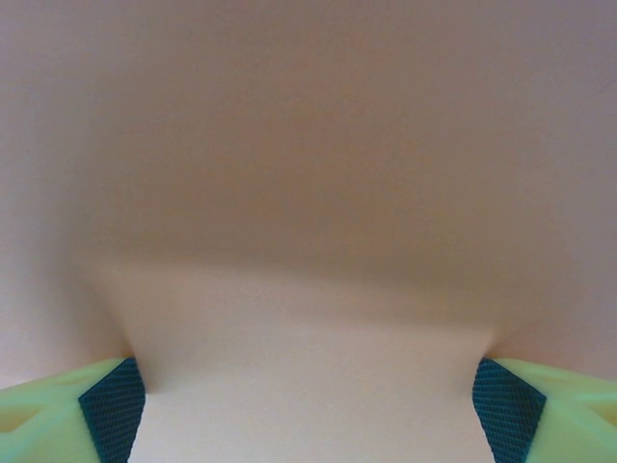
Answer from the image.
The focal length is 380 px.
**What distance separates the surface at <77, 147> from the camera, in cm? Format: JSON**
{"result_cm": 6.4}

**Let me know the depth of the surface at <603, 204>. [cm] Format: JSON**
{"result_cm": 6.7}

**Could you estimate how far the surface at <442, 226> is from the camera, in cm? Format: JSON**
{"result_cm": 7.0}

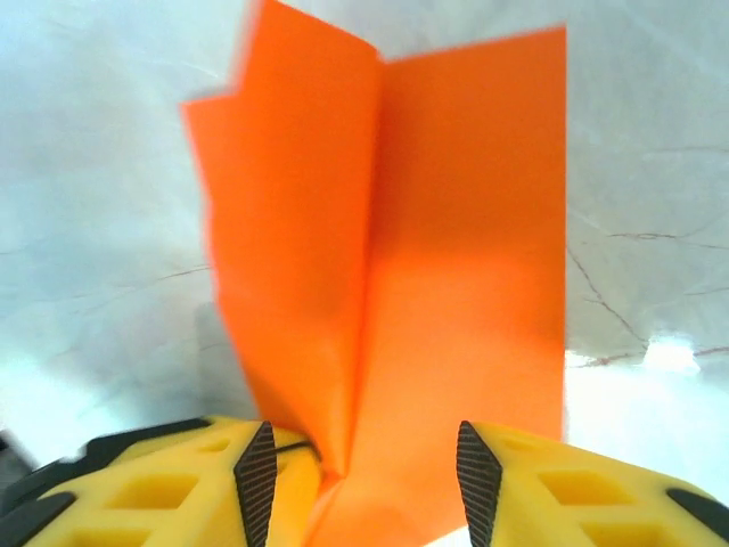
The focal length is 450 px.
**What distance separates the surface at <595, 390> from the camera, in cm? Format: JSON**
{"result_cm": 10.6}

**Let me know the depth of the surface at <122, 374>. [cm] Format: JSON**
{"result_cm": 19.2}

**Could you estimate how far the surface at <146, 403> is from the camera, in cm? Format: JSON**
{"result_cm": 19.4}

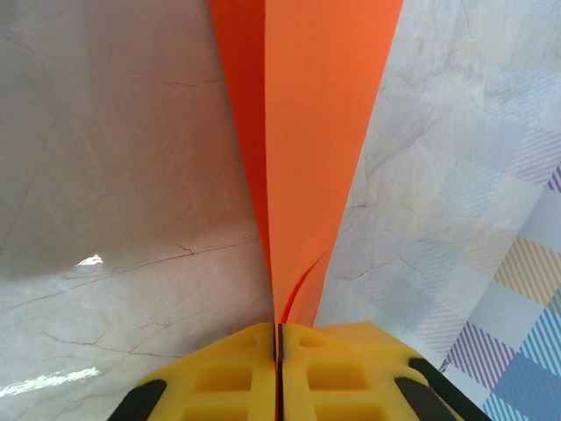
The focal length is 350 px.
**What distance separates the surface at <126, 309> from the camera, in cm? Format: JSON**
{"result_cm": 10.7}

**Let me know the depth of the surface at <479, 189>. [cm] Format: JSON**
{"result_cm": 29.3}

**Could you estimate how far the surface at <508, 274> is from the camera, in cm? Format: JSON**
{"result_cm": 56.9}

